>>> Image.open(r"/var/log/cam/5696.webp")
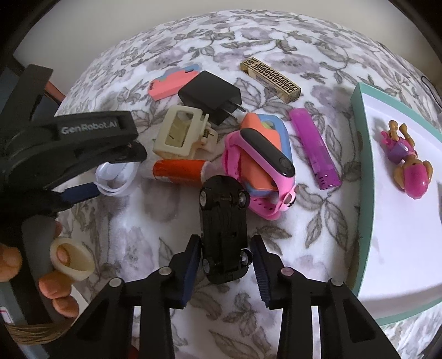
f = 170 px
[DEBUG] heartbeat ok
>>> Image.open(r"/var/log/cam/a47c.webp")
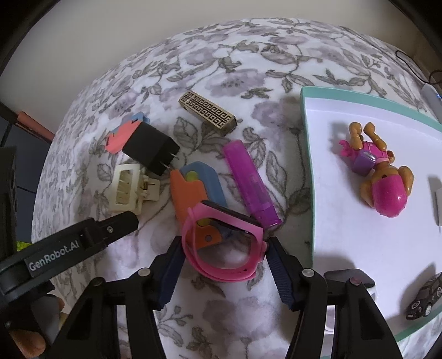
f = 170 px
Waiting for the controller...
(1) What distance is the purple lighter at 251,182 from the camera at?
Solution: About 0.135 m.
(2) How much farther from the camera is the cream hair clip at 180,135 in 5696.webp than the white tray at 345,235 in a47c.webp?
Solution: 0.035 m.
